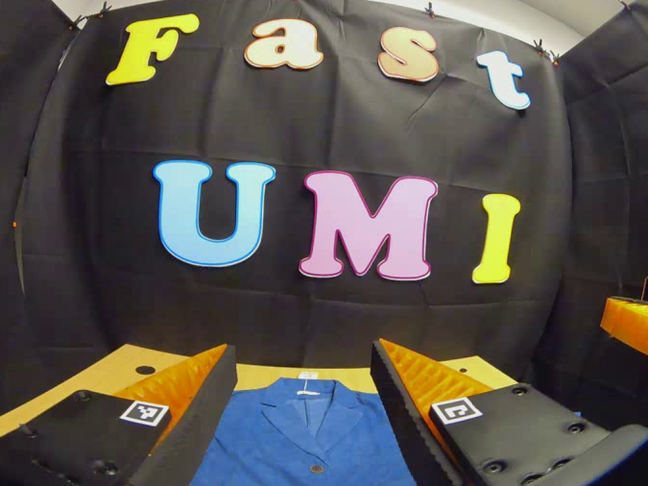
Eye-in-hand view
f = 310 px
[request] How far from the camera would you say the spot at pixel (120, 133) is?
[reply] 70.7 cm
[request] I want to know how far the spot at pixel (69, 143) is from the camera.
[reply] 68.6 cm
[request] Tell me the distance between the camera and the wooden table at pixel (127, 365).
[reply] 67.4 cm
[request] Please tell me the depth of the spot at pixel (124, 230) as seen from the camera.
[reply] 74.7 cm
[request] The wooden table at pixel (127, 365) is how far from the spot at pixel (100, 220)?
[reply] 49.1 cm
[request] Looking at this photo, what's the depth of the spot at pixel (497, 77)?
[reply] 76.7 cm
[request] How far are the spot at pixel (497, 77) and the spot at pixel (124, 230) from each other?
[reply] 130.4 cm
